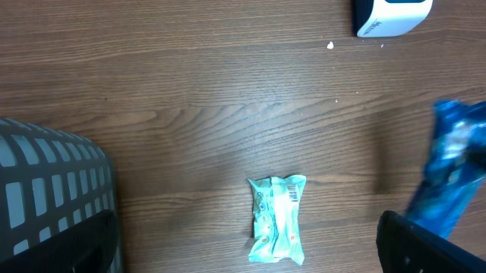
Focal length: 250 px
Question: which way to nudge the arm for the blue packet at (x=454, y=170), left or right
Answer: right

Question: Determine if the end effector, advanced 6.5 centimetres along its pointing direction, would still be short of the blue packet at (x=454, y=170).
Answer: yes

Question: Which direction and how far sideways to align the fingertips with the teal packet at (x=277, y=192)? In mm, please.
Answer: right by 48 millimetres

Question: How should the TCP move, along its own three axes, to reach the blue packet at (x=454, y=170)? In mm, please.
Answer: right by 231 millimetres; down by 78 millimetres; forward by 154 millimetres

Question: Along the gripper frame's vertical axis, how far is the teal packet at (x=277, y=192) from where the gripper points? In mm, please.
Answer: down by 154 millimetres

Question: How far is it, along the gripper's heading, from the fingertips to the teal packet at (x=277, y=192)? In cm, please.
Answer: ~21.3 centimetres

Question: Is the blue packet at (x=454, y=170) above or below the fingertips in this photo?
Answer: above

